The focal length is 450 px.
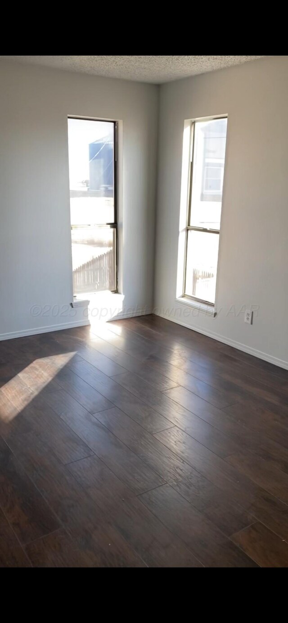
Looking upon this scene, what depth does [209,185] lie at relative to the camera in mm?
4277

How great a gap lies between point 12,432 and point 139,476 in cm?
86

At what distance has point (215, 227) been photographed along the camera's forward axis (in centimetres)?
426

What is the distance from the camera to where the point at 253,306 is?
3898mm

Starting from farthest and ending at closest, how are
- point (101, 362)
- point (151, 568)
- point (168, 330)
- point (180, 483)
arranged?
point (168, 330) > point (101, 362) > point (180, 483) > point (151, 568)

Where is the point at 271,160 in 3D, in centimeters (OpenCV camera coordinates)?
(100, -118, 353)

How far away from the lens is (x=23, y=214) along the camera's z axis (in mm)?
4047

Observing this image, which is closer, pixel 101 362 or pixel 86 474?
pixel 86 474

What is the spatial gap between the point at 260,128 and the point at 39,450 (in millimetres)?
2886

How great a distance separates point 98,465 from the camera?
2.39 meters

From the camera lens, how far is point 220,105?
3900 mm

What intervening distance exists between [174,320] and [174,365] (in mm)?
1227

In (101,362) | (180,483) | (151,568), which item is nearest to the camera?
(151,568)

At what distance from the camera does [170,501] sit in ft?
6.99

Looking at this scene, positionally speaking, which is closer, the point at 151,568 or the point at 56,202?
the point at 151,568

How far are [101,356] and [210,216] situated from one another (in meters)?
1.69

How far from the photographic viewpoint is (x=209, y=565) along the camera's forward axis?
1.77 meters

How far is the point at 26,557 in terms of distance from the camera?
178 centimetres

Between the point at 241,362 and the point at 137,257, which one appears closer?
the point at 241,362

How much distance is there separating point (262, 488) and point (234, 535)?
0.37m

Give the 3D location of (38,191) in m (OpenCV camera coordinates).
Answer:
(-0.96, -1.09, 4.09)

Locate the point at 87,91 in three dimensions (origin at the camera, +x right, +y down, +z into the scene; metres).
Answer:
(-0.52, -2.03, 4.14)

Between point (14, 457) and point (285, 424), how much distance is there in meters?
1.64
